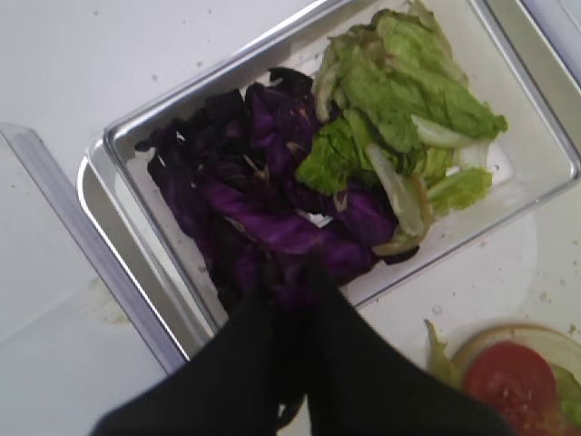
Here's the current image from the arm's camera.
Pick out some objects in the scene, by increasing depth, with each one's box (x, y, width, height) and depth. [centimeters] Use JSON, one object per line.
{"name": "green lettuce leaf", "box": [366, 143, 61, 94], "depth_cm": 22.4}
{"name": "green lettuce leaf", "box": [295, 118, 64, 76], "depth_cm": 22.6}
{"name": "green lettuce leaf", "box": [340, 47, 82, 107], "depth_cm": 22.8}
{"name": "red tomato slice", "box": [463, 342, 108, 94], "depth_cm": 23.0}
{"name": "green lettuce leaf", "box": [386, 56, 121, 83], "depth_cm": 23.3}
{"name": "green lettuce leaf", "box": [312, 25, 67, 98], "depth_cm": 23.3}
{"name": "green lettuce leaf", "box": [343, 109, 34, 62], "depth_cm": 23.3}
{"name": "green lettuce leaf", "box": [372, 2, 96, 84], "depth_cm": 23.7}
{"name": "green lettuce leaf", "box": [412, 115, 62, 34], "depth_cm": 23.9}
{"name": "bread bun", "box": [452, 324, 129, 56], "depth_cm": 24.1}
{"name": "green lettuce leaf", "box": [427, 168, 65, 48], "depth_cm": 24.3}
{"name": "green lettuce leaf", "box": [414, 147, 40, 41], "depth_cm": 24.4}
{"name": "green lettuce leaf", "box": [425, 320, 36, 70], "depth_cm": 25.0}
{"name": "green lettuce leaf", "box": [453, 141, 37, 28], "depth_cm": 25.0}
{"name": "metal tray", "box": [88, 0, 493, 334], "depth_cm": 25.4}

